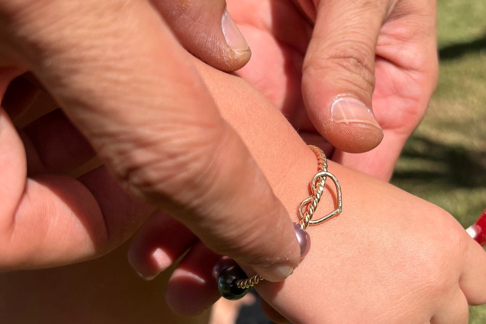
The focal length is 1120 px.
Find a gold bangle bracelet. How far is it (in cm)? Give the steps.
Pixel: (305, 214)
Opposite edges: (223, 296), (336, 178)
Apparent span = √((336 − 223)² + (296 − 178)²) = 163 px
Actual span ≈ 4.1 cm
Depth = focal length × actual span ÷ apparent span = 1120 × 4.1 ÷ 163 = 28.2 cm
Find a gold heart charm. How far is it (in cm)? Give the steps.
Pixel: (313, 188)
Opposite edges: (317, 224), (329, 172)
Apparent span = √((329 − 317)² + (224 − 172)²) = 53 px
Actual span ≈ 1.3 cm
Depth = focal length × actual span ÷ apparent span = 1120 × 1.3 ÷ 53 = 27.5 cm
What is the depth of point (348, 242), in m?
0.281
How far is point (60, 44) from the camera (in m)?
0.210
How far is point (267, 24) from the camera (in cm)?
36.1
